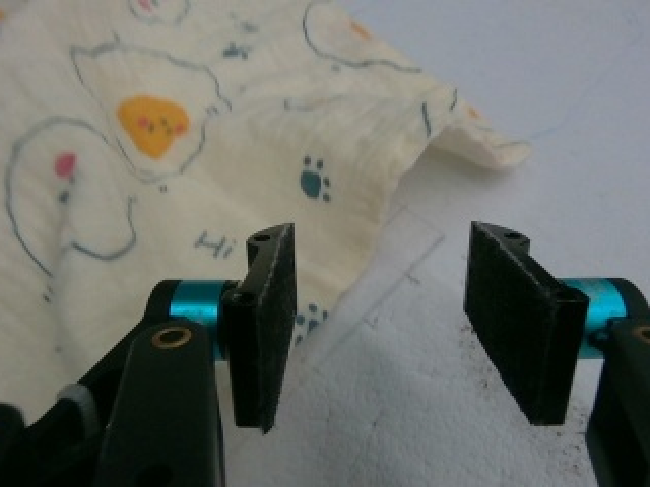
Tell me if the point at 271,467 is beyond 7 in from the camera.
nope
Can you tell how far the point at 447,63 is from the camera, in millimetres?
242 mm
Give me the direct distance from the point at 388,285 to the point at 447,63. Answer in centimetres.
14.8 cm
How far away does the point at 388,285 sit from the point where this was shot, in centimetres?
15.9 cm
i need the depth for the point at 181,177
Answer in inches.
7.2 in
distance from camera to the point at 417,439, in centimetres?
12.9 cm
